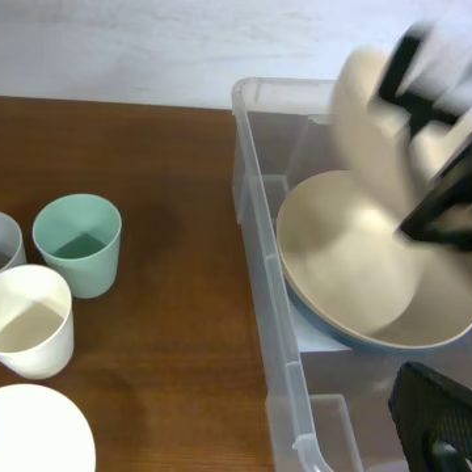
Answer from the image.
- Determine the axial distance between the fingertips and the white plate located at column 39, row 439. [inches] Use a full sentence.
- For the fingertips to be even with the white plate located at column 39, row 439, the arm must advance 6 inches.
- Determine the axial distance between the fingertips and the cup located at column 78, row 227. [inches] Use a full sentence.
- For the fingertips to be even with the cup located at column 78, row 227, the arm must advance 12 inches.
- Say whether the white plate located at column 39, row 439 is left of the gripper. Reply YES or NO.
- YES
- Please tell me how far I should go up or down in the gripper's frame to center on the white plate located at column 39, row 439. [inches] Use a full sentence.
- For the arm to point straight at the white plate located at column 39, row 439, its up/down shift in the gripper's frame is 9 inches down.
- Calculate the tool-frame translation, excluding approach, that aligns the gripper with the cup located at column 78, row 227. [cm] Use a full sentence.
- In the gripper frame, pointing the fingers straight at the cup located at column 78, row 227 calls for a shift of 11 centimeters to the left and 10 centimeters down.
